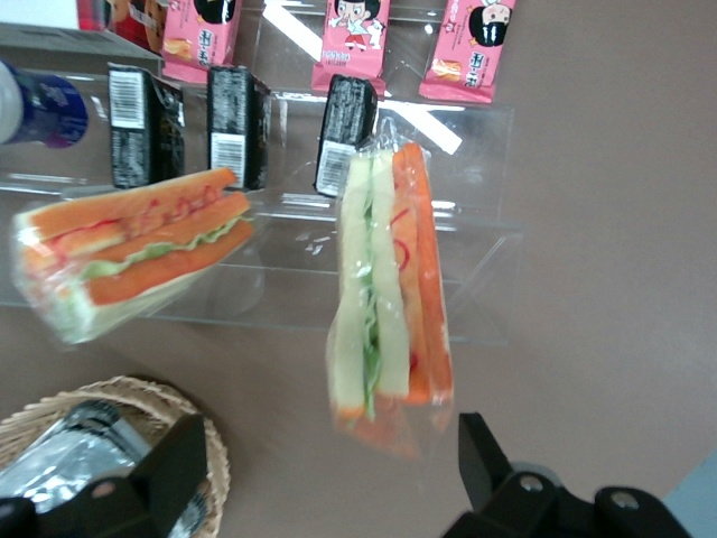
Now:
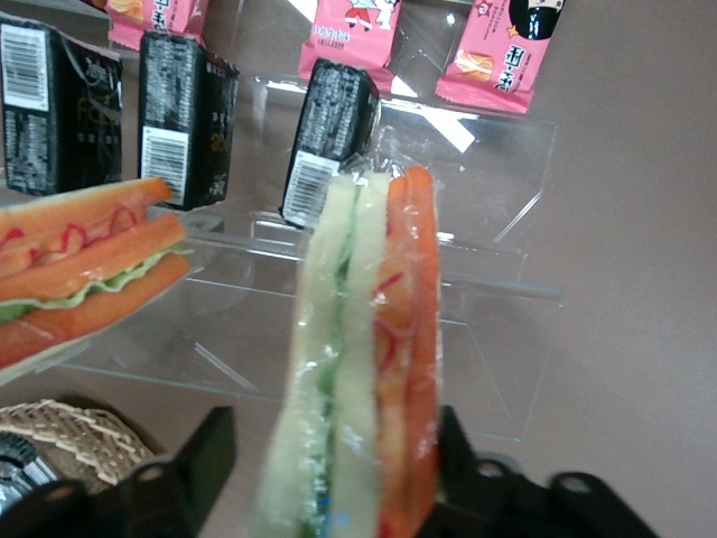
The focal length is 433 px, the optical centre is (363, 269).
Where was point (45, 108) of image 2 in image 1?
[141, 126]
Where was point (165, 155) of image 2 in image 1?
[228, 152]
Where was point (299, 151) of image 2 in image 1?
[325, 141]
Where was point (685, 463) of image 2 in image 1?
[657, 384]
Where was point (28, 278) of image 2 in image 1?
[165, 231]
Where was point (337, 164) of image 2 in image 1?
[353, 147]
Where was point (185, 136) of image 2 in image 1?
[242, 137]
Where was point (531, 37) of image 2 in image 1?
[488, 45]
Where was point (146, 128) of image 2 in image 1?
[213, 134]
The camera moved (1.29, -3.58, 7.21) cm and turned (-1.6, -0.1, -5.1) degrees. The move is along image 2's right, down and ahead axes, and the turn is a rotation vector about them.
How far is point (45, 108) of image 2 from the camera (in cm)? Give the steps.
Same point in image 1: (141, 126)
Lens distortion: small
Corrected for the turn = (141, 126) rotated by (1.6, 0.1, 5.1) degrees = (154, 93)
Shift in x = 154 - 45 = 109 px
Pixels from centre = 154 - 363 = -209 px
Depth = (focal length * move right - pixels from centre * move ahead) / shift = (433 * 1.29 - (-209) * 7.21) / 109 = (558.57 - (-1506.89)) / 109 = 2065.46 / 109 = 18.9 cm
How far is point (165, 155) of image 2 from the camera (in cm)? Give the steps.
Same point in image 1: (228, 152)
Lens distortion: small
Corrected for the turn = (228, 152) rotated by (1.6, 0.1, 5.1) degrees = (239, 127)
Shift in x = 239 - 165 = 74 px
Pixels from centre = 239 - 363 = -124 px
Depth = (focal length * move right - pixels from centre * move ahead) / shift = (433 * 1.29 - (-124) * 7.21) / 74 = (558.57 - (-894.04)) / 74 = 1452.61 / 74 = 19.6 cm
